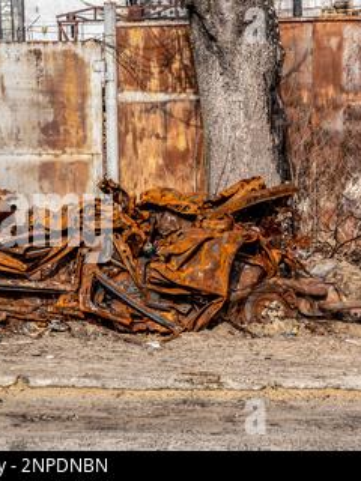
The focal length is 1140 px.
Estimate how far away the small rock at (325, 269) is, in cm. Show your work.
Edge pixels: (312, 275), (337, 261)
Actual size ≈ 27.6 cm
Size in the image = √((337 - 312)² + (275 - 261)²) = 29 px
Distance from the camera = focal length · actual size / size in the image = 1140 · 27.6 / 29 = 1085.0 cm
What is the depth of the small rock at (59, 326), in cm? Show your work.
Edge pixels: (48, 326), (69, 326)
Actual size ≈ 18.5 cm
Size in the image = 69 - 48 = 21 px
Distance from the camera = focal length · actual size / size in the image = 1140 · 18.5 / 21 = 1004.3 cm
